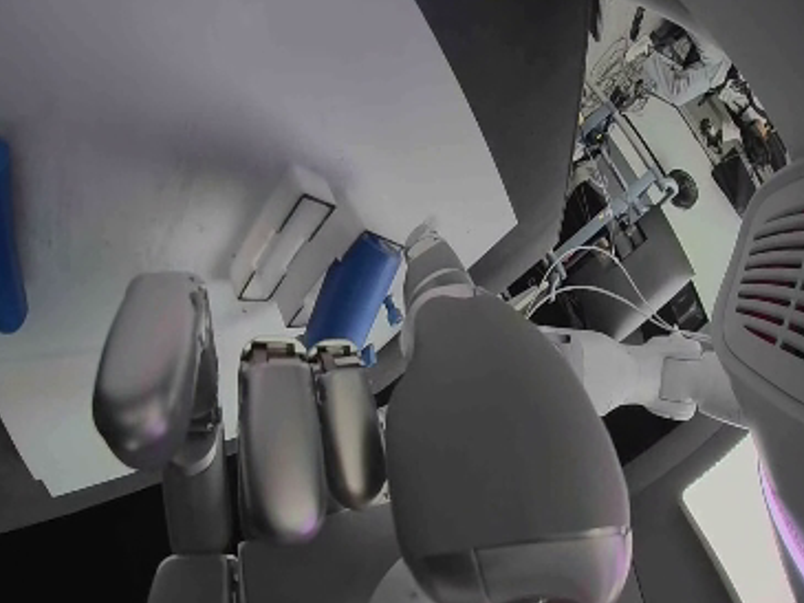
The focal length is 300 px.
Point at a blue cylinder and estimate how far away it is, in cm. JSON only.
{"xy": [353, 289], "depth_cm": 14.0}
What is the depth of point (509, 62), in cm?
11.9
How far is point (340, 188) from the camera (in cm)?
13.0
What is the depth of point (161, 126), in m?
0.062
